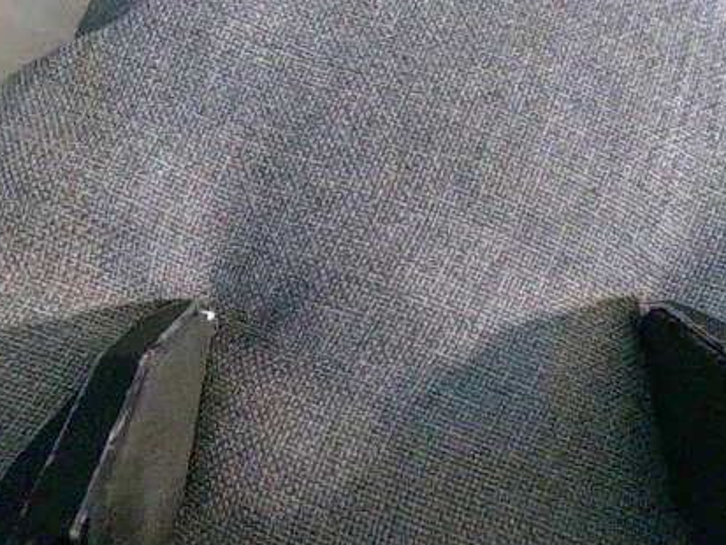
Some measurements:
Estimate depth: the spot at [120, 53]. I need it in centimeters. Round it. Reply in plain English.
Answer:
The spot at [120, 53] has a depth from the camera of 11 centimetres.
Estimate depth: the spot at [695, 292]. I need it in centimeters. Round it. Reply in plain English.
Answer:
The spot at [695, 292] has a depth from the camera of 11 centimetres.
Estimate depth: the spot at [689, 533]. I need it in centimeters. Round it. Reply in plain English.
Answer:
The spot at [689, 533] has a depth from the camera of 9 centimetres.
